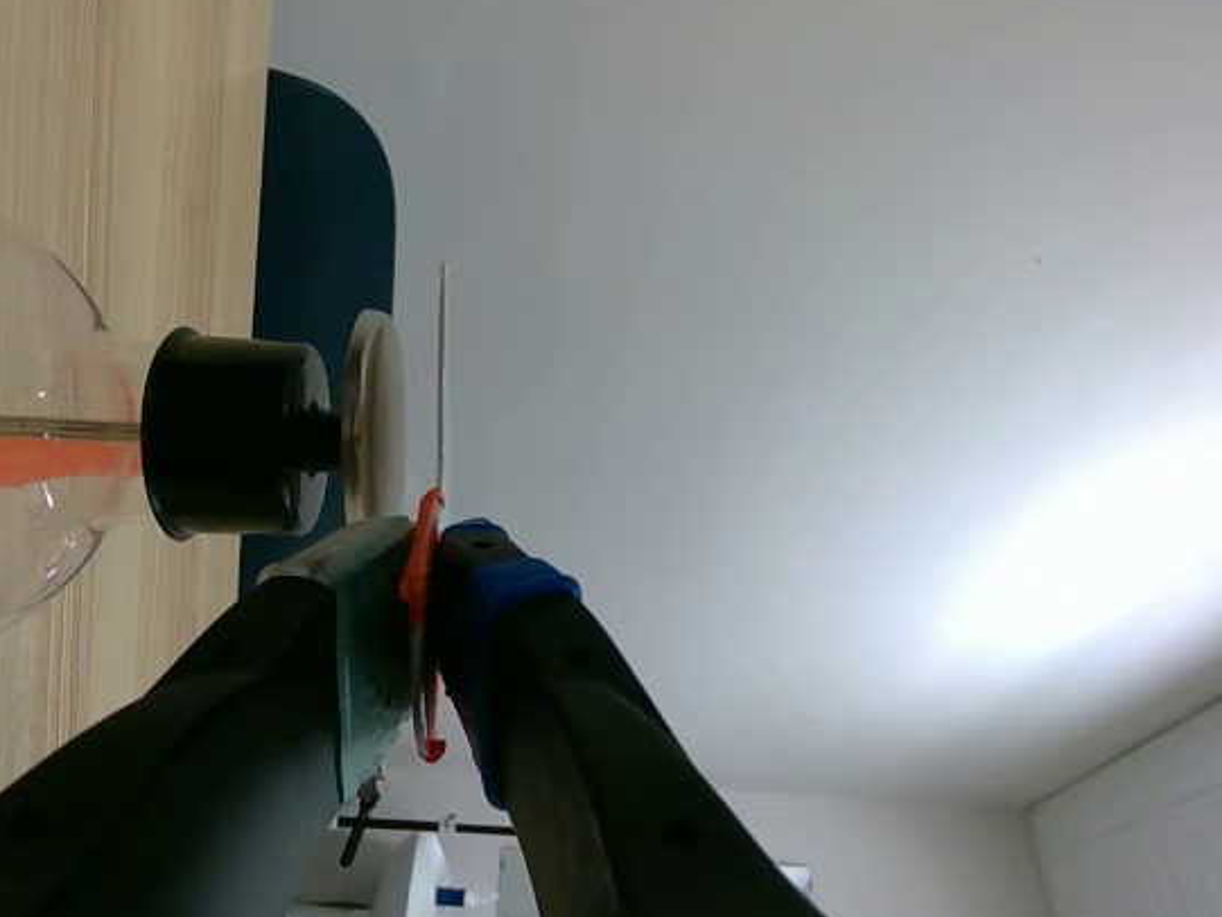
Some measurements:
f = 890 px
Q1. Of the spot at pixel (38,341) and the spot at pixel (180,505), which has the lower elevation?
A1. The spot at pixel (38,341)

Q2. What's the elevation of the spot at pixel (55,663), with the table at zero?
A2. Approximately 0.0 centimeters

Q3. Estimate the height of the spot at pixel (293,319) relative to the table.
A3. Approximately 1.6 centimeters

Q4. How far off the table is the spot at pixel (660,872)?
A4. Approximately 19.2 centimeters

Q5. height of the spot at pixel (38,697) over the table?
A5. Approximately 0.0 centimeters

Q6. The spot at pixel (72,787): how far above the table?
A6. Approximately 14.7 centimeters

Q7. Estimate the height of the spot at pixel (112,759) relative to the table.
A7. Approximately 14.8 centimeters

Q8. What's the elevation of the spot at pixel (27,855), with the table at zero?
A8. Approximately 14.8 centimeters

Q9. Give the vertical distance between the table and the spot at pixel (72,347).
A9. Approximately 10.0 centimeters

